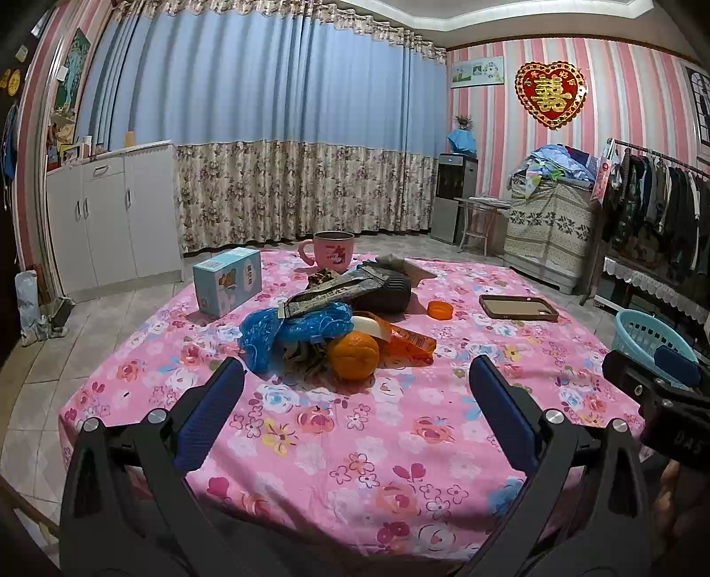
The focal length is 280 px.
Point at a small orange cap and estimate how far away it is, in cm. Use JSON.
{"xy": [440, 309], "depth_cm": 40.1}
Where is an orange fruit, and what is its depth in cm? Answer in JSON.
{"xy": [354, 350], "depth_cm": 23.9}
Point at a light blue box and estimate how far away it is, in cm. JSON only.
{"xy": [229, 286], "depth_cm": 35.3}
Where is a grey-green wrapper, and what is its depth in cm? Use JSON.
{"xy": [328, 293], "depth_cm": 30.2}
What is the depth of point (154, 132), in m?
1.475
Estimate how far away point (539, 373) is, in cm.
24.6
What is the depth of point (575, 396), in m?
0.213
